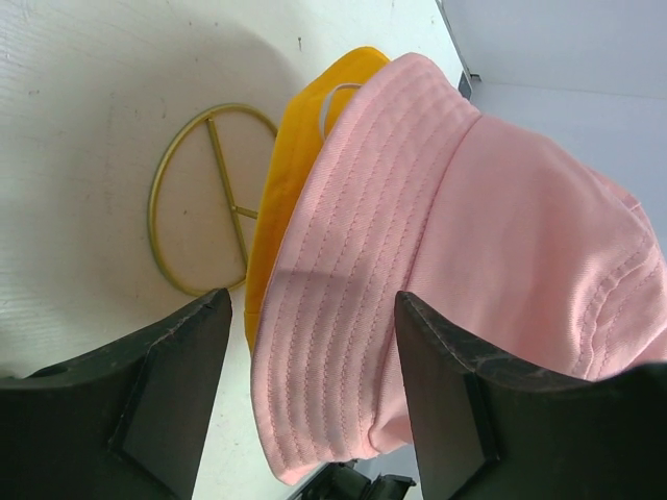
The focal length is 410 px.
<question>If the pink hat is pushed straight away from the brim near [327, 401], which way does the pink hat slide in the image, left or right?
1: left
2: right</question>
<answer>2</answer>
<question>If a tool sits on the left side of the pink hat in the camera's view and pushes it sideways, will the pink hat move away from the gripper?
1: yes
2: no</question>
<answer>1</answer>
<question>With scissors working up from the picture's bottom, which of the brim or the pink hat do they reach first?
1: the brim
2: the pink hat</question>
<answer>1</answer>
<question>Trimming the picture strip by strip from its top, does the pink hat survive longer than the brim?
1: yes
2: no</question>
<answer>2</answer>
